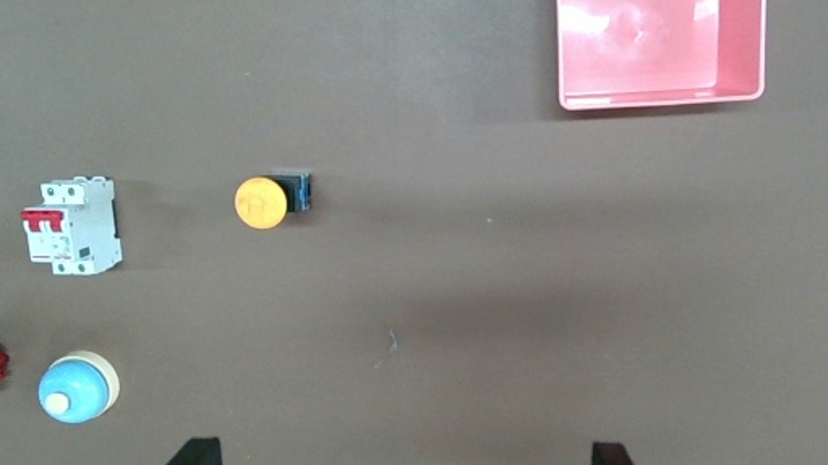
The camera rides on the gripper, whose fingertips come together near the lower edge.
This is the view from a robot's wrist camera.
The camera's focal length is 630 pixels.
does the yellow button near (261, 203) fall within 25 cm of gripper tips
True or false?
Answer: False.
Tell me how to nudge the arm so it's aiming right at the pink bin near (661, 18).
Answer: 18.0 cm to the right and 19.0 cm up.
Advance the TCP 25 cm along its approach direction: would it remain short of the pink bin near (661, 18)? True or false?
Answer: True.
